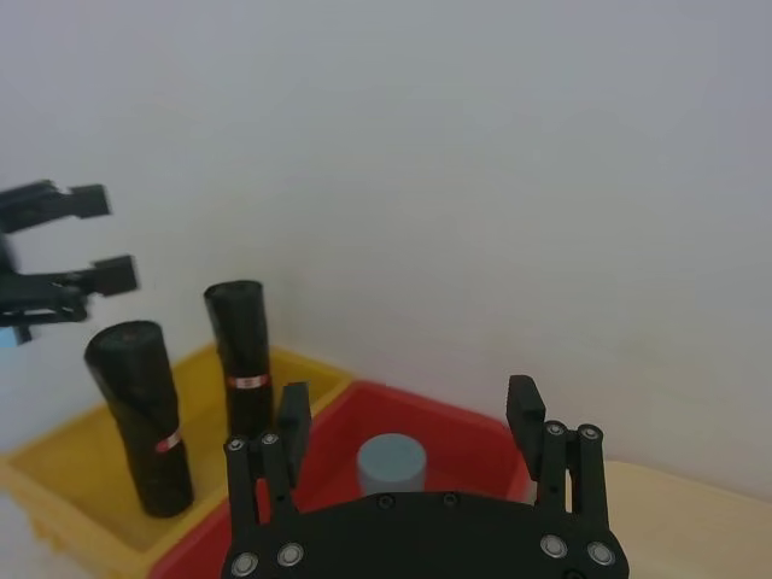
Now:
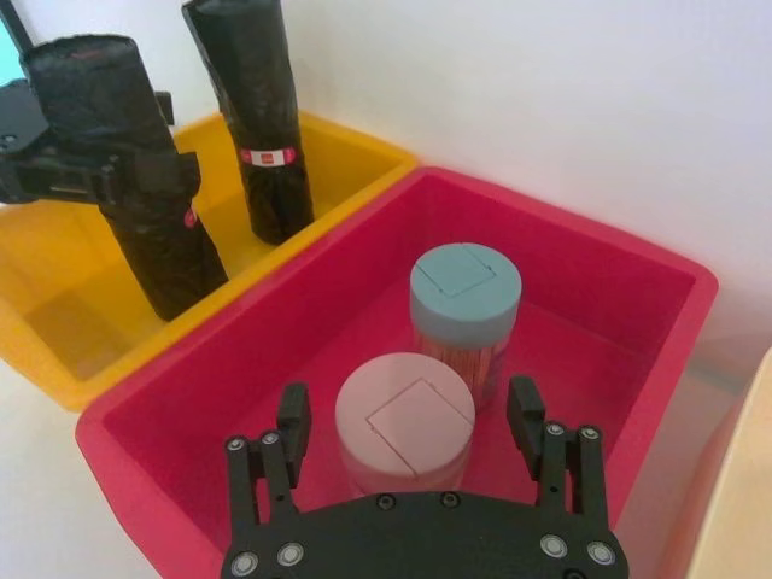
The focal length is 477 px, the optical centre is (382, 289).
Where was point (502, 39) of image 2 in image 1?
[398, 309]
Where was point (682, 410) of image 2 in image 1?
hidden
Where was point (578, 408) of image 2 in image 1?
hidden
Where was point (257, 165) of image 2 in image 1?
[240, 388]
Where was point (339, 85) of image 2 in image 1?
[294, 329]
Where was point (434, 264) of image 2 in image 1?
[371, 448]
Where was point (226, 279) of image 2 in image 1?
[212, 476]
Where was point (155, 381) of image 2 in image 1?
[193, 547]
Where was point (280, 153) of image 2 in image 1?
[258, 379]
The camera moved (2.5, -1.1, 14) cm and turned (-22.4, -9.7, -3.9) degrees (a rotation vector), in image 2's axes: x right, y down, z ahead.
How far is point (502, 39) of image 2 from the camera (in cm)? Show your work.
In image 1: (398, 309)
Lens distortion: small
Without the rotation = (398, 309) rotated by (22.4, 9.7, 3.9) degrees = (490, 118)
Disparity in y = 118 - 39 = 79 px
Pixels from centre = 118 - 289 = -171 px
Depth = (focal length × move down - pixels from centre × move ahead) / disparity = (477 × (-1.1) - (-171) × 14) / 79 = (-524.7 - (-2394)) / 79 = 1869.3 / 79 = 23.7 cm
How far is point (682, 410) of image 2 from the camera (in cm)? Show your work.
In image 1: hidden, so can't triangulate
Depth ≈ 24.5 cm
